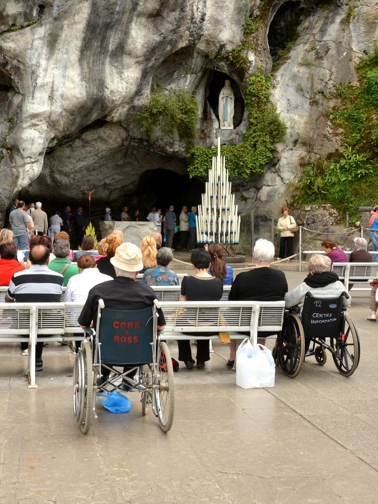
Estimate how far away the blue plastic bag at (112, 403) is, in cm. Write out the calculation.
Endpoints: (98, 401), (129, 401)
True size ≈ 24.2 cm
Size in the image = 129 − 98 = 31 px
Focal length ≈ 680 px
Distance = focal length × true size / size in the image = 680 × 24.2 / 31 = 530.8 cm
